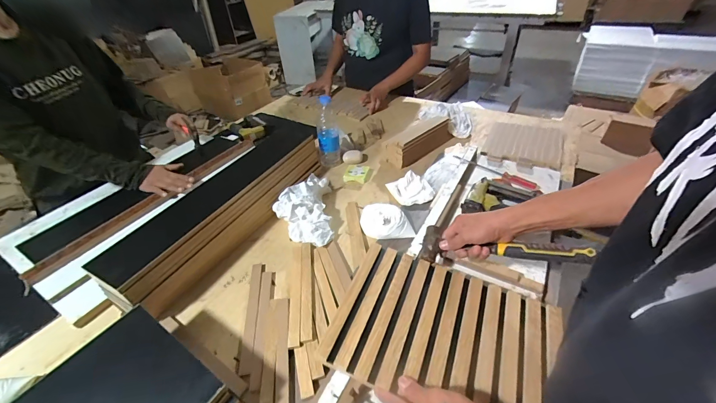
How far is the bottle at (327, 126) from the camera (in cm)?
92.4
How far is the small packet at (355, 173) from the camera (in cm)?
91.0
